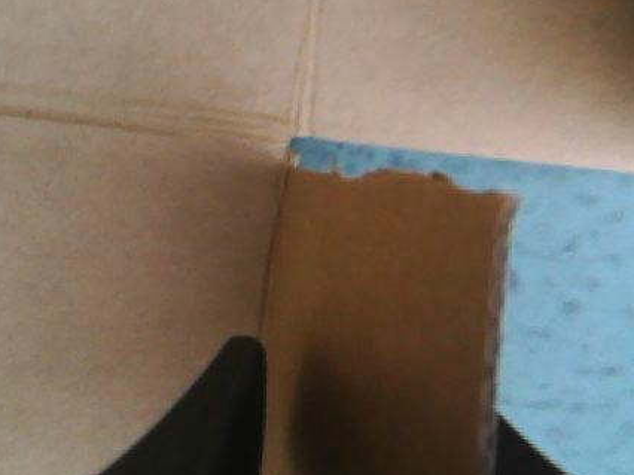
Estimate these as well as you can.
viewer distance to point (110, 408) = 149 millimeters
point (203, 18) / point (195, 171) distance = 29 millimeters
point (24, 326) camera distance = 142 millimeters
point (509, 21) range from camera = 144 millimeters
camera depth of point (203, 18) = 134 millimeters
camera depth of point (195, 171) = 141 millimeters
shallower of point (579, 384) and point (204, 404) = point (204, 404)
